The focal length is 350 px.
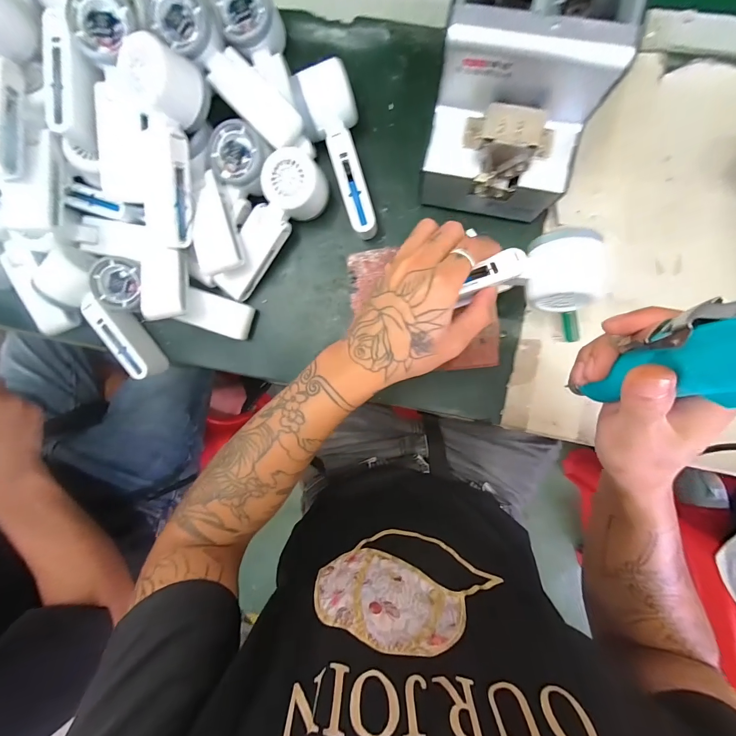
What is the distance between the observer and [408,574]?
28.6 centimetres

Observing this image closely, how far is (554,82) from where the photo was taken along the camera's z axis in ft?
0.934

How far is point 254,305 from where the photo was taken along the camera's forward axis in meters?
0.413

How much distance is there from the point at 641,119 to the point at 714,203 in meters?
0.114

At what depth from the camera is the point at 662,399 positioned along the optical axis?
0.188 m

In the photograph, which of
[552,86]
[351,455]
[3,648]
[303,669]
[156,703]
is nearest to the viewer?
[156,703]

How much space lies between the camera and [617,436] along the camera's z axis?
0.223 m

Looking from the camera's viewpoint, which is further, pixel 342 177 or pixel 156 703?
pixel 342 177

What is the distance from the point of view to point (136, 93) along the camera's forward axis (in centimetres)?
31.3

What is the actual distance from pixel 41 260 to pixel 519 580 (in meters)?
0.627

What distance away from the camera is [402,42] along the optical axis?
1.229 feet

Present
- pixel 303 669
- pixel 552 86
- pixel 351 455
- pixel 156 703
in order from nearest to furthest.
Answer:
pixel 156 703 < pixel 303 669 < pixel 552 86 < pixel 351 455

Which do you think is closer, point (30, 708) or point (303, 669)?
point (303, 669)

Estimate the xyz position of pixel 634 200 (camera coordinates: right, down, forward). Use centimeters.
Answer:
(28.2, -17.7, 36.8)

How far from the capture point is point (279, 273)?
0.406m

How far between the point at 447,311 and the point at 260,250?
23.2 cm

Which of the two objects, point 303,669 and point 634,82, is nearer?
point 303,669

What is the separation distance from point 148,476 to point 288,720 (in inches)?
20.65

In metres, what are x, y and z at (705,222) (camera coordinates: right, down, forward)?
(0.351, -0.151, 0.362)

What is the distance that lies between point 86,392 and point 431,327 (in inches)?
29.65

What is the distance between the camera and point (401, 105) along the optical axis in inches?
15.14

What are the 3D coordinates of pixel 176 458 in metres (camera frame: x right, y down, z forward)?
(-0.347, 0.163, 0.631)

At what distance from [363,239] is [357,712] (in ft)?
1.296
